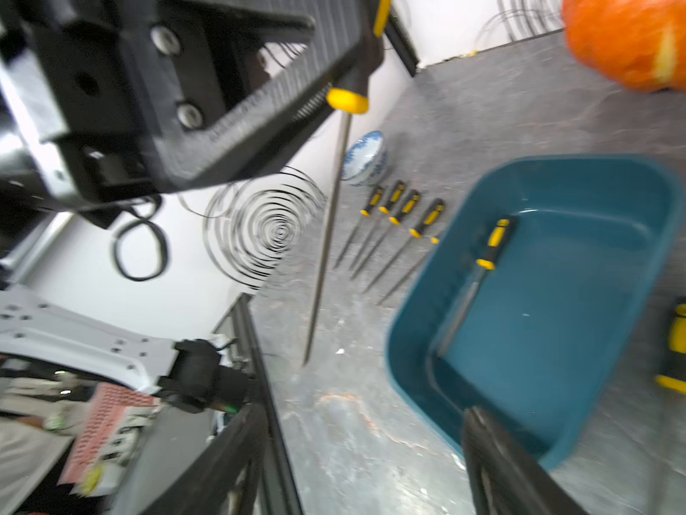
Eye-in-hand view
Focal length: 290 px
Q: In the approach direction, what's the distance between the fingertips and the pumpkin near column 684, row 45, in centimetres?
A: 20.8 cm.
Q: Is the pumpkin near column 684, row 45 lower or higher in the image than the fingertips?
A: Higher.
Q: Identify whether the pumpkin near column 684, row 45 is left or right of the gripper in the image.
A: Right.
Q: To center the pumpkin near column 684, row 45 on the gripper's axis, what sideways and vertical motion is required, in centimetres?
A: 24.8 cm right and 12.5 cm up.
